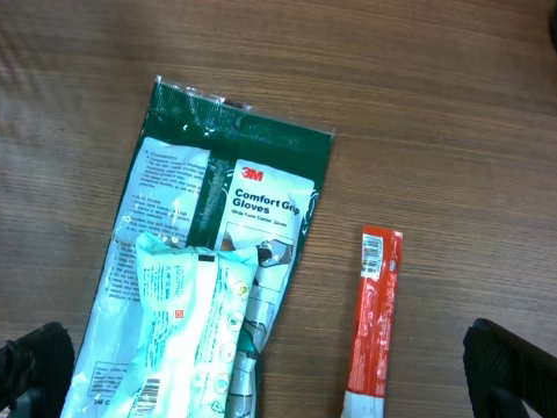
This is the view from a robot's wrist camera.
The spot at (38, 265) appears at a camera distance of 25.9 cm.
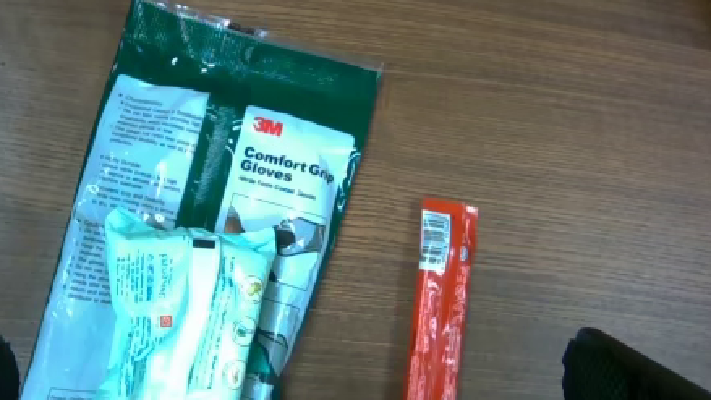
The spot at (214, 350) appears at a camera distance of 23.3 cm.
